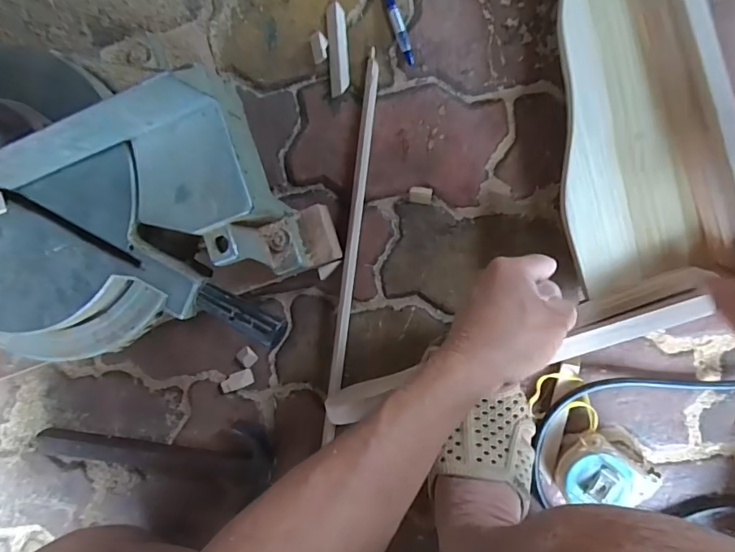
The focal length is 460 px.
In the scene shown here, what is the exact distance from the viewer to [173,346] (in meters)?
0.540

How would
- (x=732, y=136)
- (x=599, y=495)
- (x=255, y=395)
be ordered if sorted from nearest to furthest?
1. (x=732, y=136)
2. (x=599, y=495)
3. (x=255, y=395)

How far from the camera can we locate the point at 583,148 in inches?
15.70

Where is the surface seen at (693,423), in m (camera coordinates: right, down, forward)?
(0.328, 0.148, 0.449)

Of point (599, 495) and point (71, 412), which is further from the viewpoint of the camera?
point (71, 412)

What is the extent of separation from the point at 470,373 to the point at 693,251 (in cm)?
25.7

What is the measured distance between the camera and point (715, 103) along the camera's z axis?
367 millimetres

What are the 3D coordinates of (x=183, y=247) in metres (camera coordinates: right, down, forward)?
(-0.175, -0.027, 0.445)

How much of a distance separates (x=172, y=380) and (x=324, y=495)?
1.128 ft

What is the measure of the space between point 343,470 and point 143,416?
38.3 cm

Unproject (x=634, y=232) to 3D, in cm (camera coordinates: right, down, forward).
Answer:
(23.6, -3.8, 39.6)

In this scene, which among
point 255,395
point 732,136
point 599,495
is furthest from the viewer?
point 255,395

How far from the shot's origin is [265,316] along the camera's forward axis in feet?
1.297

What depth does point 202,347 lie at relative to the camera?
0.538 metres

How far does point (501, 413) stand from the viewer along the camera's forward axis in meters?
0.438

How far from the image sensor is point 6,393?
58.2 centimetres

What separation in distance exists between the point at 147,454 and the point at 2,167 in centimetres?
34.9

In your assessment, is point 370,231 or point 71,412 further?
point 71,412

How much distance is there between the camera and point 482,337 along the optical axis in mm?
311

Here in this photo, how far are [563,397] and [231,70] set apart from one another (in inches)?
19.44

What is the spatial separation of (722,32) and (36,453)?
0.885 m

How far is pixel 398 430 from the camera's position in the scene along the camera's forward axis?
28.0 centimetres
